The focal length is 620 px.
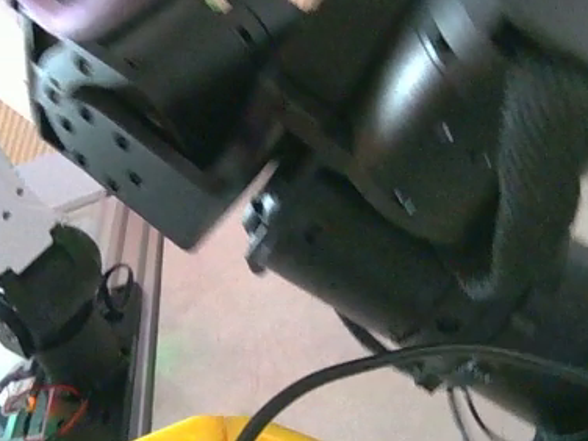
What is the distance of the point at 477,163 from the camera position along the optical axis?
0.124 meters

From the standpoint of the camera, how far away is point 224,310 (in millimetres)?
515

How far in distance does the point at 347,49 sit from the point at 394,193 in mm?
33

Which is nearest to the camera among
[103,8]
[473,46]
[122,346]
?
[473,46]

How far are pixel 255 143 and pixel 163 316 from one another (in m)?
0.402

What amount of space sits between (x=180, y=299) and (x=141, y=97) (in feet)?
1.322

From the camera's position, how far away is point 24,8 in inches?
6.40

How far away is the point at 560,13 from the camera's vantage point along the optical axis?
108 millimetres

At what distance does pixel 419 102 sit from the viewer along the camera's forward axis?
123 millimetres

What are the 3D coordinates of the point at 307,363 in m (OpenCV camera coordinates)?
(0.008, 0.103, 0.445)

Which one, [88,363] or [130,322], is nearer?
[88,363]

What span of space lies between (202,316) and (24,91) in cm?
35.6

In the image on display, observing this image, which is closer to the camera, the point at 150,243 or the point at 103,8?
the point at 103,8

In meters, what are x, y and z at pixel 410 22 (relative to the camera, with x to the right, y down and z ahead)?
(0.022, -0.038, 0.121)

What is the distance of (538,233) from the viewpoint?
0.430ft

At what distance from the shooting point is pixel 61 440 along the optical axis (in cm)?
44.0

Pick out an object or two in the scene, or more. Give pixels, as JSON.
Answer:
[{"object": "black cable", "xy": [311, 377]}]

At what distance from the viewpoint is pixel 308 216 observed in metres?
0.163
